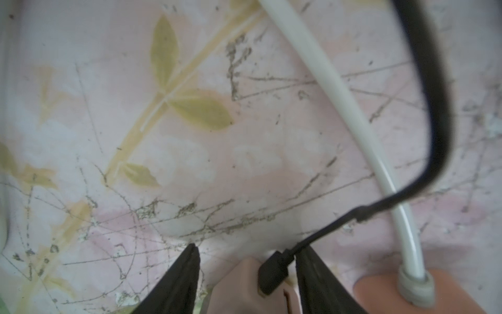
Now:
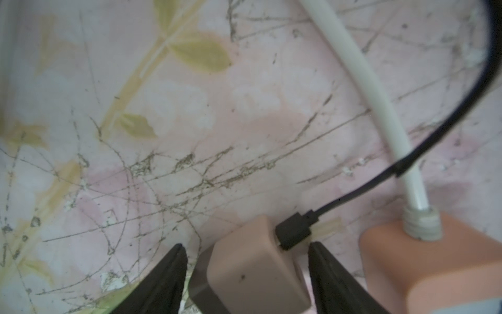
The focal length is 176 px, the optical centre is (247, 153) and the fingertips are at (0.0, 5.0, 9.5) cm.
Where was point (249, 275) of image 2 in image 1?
out of view
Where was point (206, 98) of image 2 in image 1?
[207, 153]
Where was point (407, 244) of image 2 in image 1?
[398, 301]
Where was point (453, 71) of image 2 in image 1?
[471, 141]
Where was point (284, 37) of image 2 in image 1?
[289, 98]
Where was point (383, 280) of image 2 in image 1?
out of view
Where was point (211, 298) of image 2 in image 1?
out of view
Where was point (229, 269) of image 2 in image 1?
out of view
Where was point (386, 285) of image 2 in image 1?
out of view
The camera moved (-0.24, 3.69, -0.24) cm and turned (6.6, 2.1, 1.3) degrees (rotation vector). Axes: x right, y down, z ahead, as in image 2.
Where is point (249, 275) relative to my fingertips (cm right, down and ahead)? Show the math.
In image 1: out of view, so can't triangulate
Depth ~ 7.8 cm
Right of the camera ~ 0.1 cm
Down from the camera ~ 5.1 cm
Offset = (right, down, depth) - fingertips = (0.1, 5.1, 7.8) - (0.0, 5.0, 9.5) = (0.1, 0.1, -1.7) cm
Is that point where the fingertips would close? yes
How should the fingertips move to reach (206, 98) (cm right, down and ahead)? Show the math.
In image 1: (207, 153)
Lens distortion: small
Corrected for the turn = (207, 153) rotated by (-6.6, -2.1, -1.3) degrees = (200, 174)
Parallax in y = 174 - 98 = 76 px
Pixels from centre = 174 - 153 = 21 px
Depth = (focal length * move down - pixels from centre * move ahead) / parallax = (176 * 3.69 - 21 * (-0.24)) / 76 = (649.44 - (-5.04)) / 76 = 654.48 / 76 = 8.6 cm
Right of the camera ~ -2.0 cm
Down from the camera ~ -2.5 cm
Offset = (right, down, depth) - fingertips = (-2.0, -2.5, 8.6) - (0.0, 5.0, 9.5) = (-2.0, -7.5, -0.9) cm
Is that point where the fingertips would close? no
